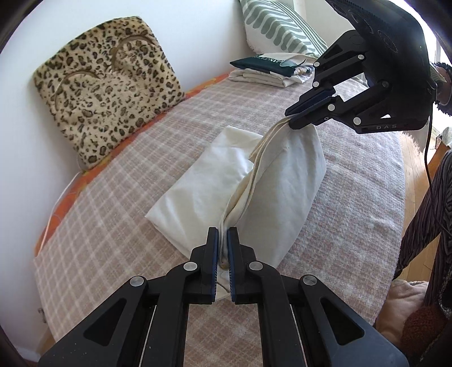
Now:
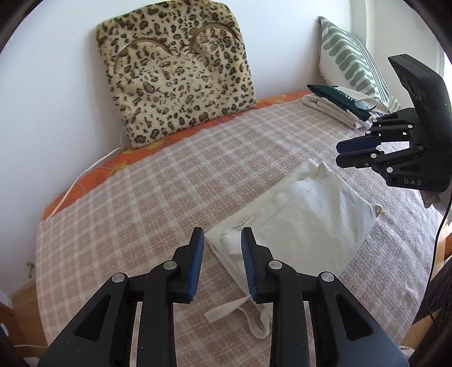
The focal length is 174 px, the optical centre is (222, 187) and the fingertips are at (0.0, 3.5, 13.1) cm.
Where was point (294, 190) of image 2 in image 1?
[214, 158]
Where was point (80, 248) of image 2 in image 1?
[67, 265]
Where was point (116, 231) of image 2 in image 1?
[88, 238]
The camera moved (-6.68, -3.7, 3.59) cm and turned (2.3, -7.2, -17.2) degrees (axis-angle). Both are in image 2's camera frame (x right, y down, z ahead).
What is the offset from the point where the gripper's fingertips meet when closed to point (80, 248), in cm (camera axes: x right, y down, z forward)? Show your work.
Match in image 1: (67, 265)
Lens distortion: too large to triangulate
Estimated depth ≈ 21.1 cm
Right of the camera ≈ -24.7 cm
Down from the camera ≈ 10.7 cm
Offset = (right, down, depth) - fingertips = (-24.7, 10.7, 21.1) - (0.0, 3.5, 13.1) = (-24.7, 7.2, 8.0) cm
Between the fingers? no
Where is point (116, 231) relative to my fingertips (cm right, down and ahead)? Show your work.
Match in image 1: (88, 238)
Lens distortion: too large to triangulate
Estimated depth ≈ 23.1 cm
Right of the camera ≈ -16.8 cm
Down from the camera ≈ 6.9 cm
Offset = (right, down, depth) - fingertips = (-16.8, 6.9, 23.1) - (0.0, 3.5, 13.1) = (-16.8, 3.4, 10.0) cm
Between the fingers? no
